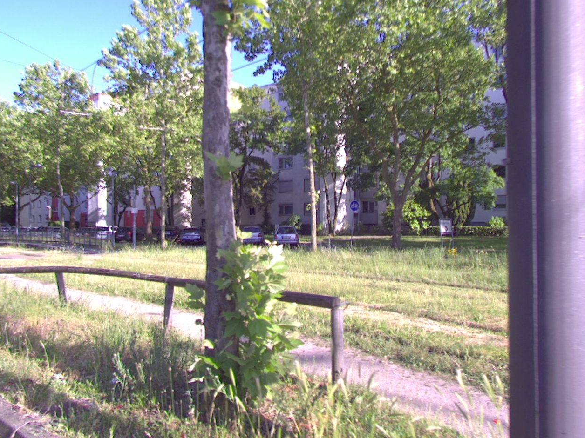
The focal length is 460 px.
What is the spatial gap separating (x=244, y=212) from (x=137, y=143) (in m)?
23.5

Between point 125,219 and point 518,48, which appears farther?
point 125,219

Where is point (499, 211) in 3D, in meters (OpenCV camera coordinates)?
(19.07, -0.61, 42.69)

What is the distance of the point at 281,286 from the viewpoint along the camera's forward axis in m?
9.94

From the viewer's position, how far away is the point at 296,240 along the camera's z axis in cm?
2932

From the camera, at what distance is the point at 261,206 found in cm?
5408

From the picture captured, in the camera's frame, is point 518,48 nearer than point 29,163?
Yes

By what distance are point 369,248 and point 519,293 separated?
700 inches

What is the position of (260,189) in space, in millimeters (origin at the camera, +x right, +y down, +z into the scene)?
(-3713, -3318, 54210)

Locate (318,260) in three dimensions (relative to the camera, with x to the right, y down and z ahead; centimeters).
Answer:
(80, 125, 1431)

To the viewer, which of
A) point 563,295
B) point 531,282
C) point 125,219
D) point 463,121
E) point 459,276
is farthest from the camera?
point 125,219

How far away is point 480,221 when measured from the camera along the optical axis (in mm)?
43655

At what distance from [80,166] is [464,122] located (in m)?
38.7

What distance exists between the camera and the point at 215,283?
1115 cm

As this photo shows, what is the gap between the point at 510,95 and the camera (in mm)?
1942

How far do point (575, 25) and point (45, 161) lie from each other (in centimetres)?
4982

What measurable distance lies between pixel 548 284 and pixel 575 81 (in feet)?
30.8

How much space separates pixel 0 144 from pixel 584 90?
49.6 metres

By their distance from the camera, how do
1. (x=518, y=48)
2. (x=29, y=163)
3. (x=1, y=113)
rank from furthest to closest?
1. (x=29, y=163)
2. (x=1, y=113)
3. (x=518, y=48)

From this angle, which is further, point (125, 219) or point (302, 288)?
point (125, 219)

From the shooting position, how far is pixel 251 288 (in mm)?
10185

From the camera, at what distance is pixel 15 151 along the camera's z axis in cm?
4124

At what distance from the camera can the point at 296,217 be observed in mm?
49558
